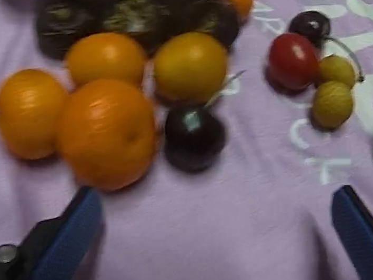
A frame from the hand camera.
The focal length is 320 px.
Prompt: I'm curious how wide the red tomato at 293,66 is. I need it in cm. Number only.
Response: 2.9

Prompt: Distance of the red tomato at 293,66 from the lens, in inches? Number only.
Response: 6.9

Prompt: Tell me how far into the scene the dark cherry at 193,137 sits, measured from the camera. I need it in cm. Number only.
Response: 13.3

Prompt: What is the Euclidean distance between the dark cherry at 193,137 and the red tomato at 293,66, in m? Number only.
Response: 0.074

